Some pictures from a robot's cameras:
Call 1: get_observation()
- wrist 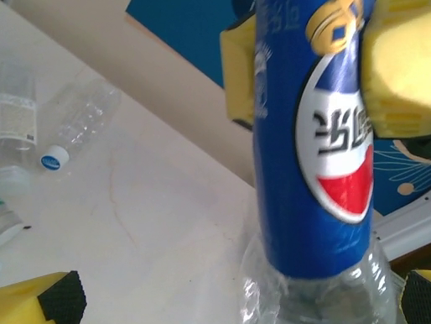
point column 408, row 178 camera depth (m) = 0.690
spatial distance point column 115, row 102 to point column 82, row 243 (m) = 0.331
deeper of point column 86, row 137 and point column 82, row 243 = point column 86, row 137
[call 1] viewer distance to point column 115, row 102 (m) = 0.673
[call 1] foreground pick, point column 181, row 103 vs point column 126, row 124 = point column 126, row 124
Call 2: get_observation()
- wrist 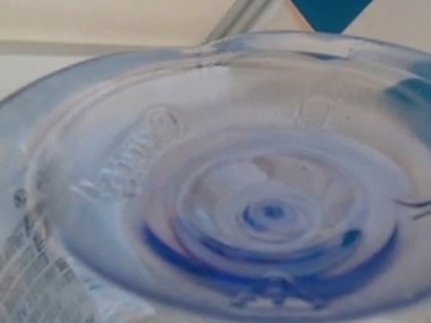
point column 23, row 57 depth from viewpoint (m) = 0.607
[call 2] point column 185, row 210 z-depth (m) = 0.163
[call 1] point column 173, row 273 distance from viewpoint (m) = 0.479
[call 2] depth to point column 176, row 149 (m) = 0.171
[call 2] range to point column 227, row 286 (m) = 0.158
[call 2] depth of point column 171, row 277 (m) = 0.156
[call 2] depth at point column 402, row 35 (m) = 0.739
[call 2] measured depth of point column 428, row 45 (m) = 0.721
